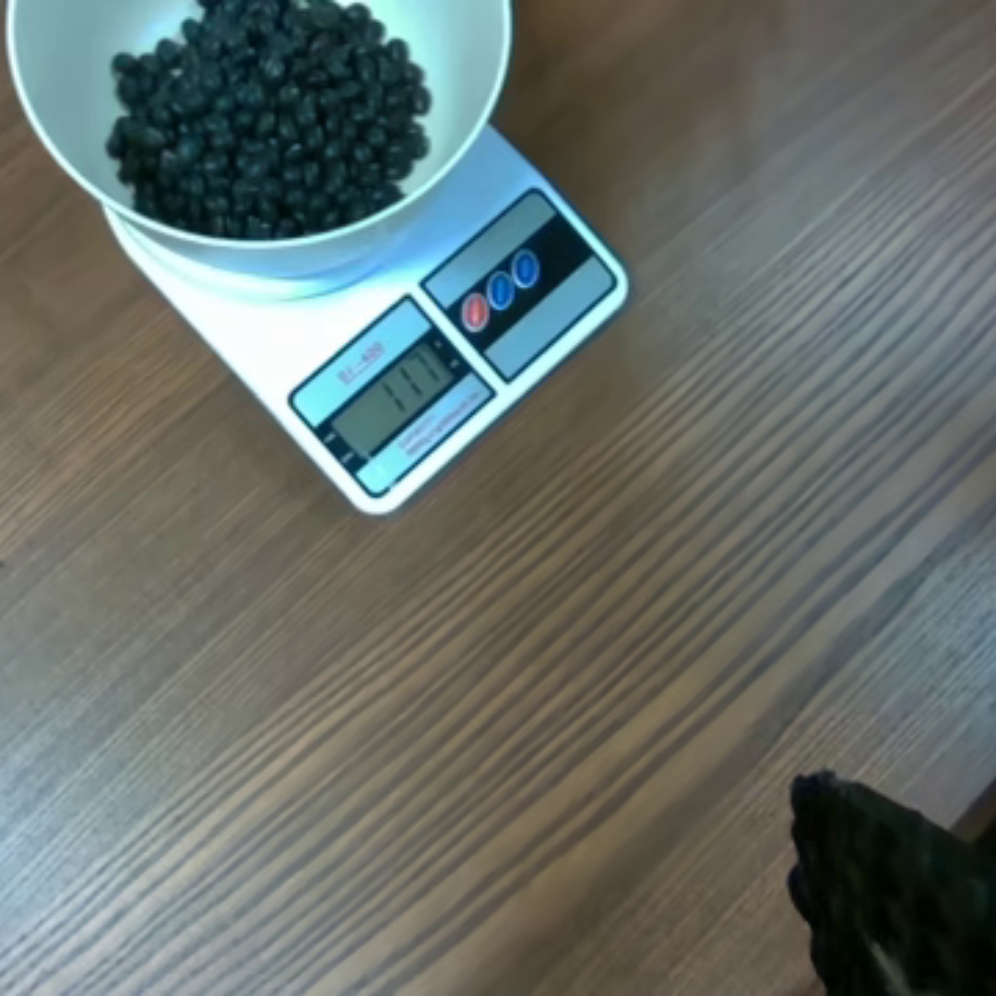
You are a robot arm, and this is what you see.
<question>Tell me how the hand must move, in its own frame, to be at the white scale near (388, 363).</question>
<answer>0.3 cm left, 3.8 cm down, 28.0 cm forward.</answer>
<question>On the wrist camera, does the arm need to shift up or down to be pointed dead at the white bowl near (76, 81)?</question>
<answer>Up.</answer>
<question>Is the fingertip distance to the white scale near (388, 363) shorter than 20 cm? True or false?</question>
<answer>False.</answer>
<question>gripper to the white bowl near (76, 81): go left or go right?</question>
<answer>Left.</answer>
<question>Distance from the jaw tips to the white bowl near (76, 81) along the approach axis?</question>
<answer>Roughly 29.0 cm.</answer>
